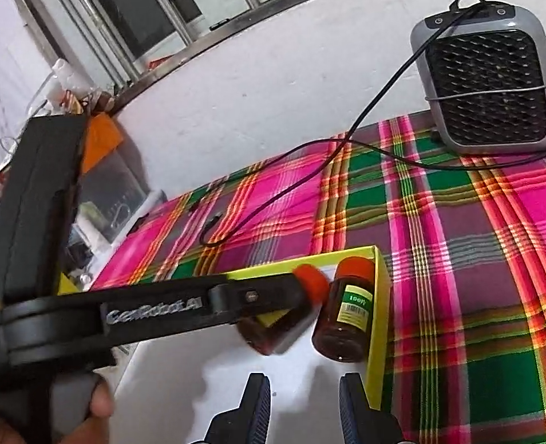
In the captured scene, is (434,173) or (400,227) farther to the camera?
(434,173)

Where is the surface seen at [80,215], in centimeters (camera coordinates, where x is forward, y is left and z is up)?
(58.3, 35.3, 2.7)

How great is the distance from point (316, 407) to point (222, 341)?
0.098 m

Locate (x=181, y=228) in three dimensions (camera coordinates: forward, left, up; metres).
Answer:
(0.484, 0.128, -0.006)

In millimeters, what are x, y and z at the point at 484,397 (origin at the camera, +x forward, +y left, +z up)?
(127, -98, -78)

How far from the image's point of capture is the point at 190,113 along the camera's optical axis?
67.0 centimetres

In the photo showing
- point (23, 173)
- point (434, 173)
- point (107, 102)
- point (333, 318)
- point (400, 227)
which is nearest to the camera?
point (23, 173)

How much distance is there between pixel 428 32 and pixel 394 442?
28.6 cm

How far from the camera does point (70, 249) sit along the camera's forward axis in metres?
0.619

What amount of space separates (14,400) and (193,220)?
40.1cm

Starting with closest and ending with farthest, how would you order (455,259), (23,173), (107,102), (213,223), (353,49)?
(23,173) < (455,259) < (213,223) < (353,49) < (107,102)

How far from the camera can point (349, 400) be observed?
0.319 feet

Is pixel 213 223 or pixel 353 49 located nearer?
pixel 213 223

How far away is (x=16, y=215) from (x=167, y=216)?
1.512ft

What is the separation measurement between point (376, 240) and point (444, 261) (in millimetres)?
60

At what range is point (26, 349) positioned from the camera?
0.277ft

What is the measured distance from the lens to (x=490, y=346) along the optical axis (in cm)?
14.5

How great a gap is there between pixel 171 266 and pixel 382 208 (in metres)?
0.244

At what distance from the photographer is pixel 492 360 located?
0.456ft

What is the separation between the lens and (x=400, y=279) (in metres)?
0.214

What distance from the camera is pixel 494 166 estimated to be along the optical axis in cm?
25.9

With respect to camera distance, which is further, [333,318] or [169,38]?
[169,38]

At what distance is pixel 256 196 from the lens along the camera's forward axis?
430 mm
